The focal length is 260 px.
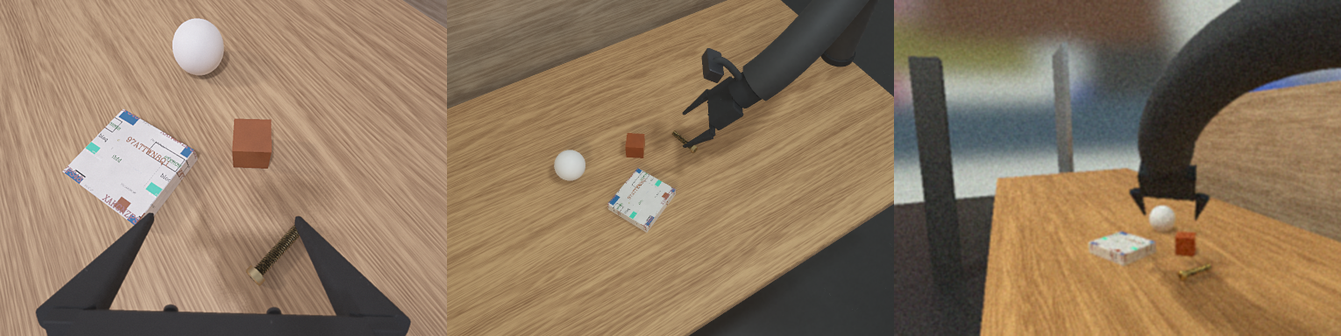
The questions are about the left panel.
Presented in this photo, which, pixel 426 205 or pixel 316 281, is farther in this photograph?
pixel 426 205

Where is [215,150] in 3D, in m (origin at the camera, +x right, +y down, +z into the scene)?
(-0.010, -0.021, 0.307)

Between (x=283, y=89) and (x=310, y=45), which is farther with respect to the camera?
(x=310, y=45)

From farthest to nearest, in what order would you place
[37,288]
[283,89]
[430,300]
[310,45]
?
1. [310,45]
2. [283,89]
3. [37,288]
4. [430,300]

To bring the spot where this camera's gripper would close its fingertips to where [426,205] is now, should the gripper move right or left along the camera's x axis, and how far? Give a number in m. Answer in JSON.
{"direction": "right", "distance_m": 0.209}

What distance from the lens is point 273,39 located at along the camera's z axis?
380 millimetres

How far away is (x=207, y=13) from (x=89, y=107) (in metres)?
0.239

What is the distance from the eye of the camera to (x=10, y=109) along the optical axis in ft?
1.165

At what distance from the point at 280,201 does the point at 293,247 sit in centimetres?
4.8

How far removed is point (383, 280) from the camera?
0.781 feet

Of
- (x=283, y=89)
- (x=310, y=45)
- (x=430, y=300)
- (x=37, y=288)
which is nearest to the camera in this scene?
(x=430, y=300)

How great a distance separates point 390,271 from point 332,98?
0.206m

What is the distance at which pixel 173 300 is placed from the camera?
0.795ft

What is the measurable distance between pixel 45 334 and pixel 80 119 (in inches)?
9.52

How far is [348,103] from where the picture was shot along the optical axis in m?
0.323

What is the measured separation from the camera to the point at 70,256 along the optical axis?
266 millimetres

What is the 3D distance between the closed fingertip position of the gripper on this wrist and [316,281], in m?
0.139

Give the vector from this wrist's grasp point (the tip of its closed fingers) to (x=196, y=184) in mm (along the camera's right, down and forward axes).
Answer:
(-32, -13, 128)

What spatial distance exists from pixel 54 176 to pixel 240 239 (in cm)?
23.3

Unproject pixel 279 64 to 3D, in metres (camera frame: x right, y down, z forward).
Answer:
(0.078, -0.145, 0.358)

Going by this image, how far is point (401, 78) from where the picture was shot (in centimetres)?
33.4

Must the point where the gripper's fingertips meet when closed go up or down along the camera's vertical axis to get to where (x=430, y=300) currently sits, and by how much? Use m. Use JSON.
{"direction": "down", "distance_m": 0.086}

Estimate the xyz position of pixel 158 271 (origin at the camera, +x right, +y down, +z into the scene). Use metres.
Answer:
(-0.065, 0.102, 0.254)

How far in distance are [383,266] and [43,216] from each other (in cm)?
35.9

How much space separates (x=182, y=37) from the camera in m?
0.306

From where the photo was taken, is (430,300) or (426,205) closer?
(430,300)

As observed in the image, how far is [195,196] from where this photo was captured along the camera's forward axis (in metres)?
0.284
